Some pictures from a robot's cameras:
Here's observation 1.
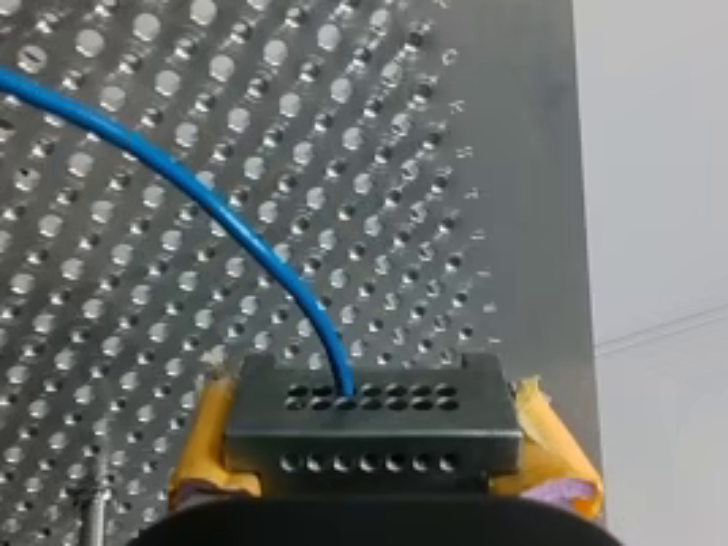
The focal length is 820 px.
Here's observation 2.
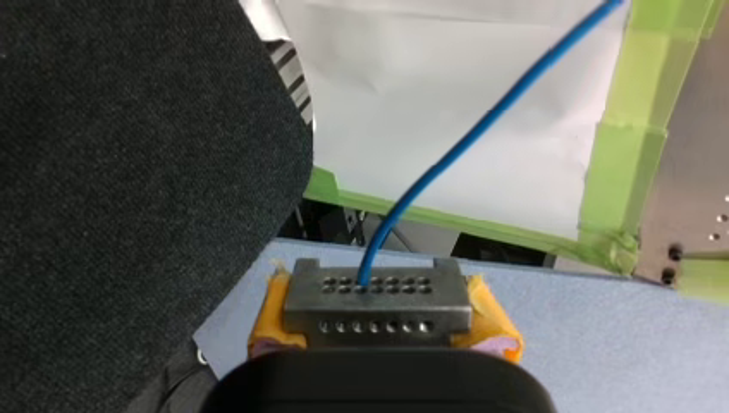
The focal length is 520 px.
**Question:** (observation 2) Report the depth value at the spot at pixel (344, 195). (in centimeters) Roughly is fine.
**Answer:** The distance from the camera to the spot at pixel (344, 195) is 56 centimetres.

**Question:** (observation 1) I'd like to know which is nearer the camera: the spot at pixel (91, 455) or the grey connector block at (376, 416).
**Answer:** The spot at pixel (91, 455) and the grey connector block at (376, 416) differ in depth, and the closer of them is the grey connector block at (376, 416).

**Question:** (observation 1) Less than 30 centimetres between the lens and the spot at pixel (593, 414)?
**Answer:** no

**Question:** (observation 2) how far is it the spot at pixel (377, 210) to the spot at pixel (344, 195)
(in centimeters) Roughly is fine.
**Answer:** A straight line from the spot at pixel (377, 210) to the spot at pixel (344, 195) would be 4 centimetres long.

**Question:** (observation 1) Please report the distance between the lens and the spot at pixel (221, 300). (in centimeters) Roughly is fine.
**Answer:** From the lens, the spot at pixel (221, 300) is about 34 centimetres away.

